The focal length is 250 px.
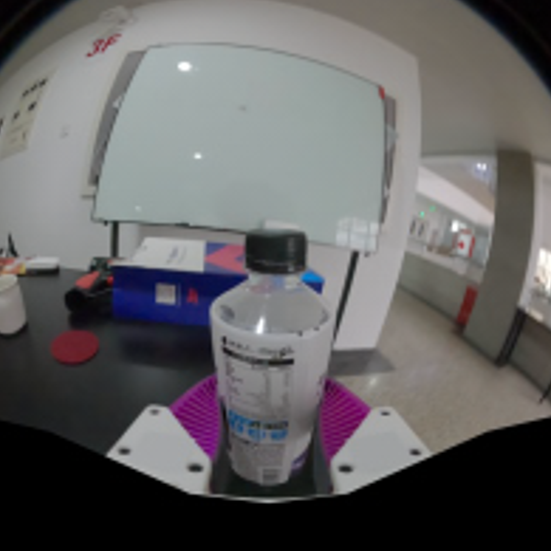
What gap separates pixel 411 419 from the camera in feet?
3.919

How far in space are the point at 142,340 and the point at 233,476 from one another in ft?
0.882

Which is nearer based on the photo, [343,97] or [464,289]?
[343,97]

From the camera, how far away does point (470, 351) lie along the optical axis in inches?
85.24

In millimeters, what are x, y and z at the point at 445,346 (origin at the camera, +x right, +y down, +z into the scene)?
(1984, 811, 2285)

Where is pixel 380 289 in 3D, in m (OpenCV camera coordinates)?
(0.755, 0.099, 1.674)

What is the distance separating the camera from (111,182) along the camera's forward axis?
758 millimetres

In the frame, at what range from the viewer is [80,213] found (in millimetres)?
1099

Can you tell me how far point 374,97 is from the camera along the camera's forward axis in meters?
0.912

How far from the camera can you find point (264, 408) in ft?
0.325

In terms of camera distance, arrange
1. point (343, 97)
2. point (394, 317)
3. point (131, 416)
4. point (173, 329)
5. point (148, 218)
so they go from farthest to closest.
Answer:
point (394, 317) > point (343, 97) > point (148, 218) > point (173, 329) > point (131, 416)

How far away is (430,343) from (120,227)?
10.045 feet

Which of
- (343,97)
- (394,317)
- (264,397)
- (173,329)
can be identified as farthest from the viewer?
(394,317)

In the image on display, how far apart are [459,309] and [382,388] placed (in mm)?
2689

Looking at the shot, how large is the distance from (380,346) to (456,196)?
366.3 centimetres

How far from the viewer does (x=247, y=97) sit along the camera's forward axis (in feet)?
2.637

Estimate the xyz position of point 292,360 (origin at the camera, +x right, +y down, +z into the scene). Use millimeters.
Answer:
(7, 33, 93)

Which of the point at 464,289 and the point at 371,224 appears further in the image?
the point at 464,289

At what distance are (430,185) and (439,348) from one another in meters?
3.332

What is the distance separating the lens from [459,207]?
362.1 centimetres

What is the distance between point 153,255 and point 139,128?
2.078 ft

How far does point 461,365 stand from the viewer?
6.116 ft
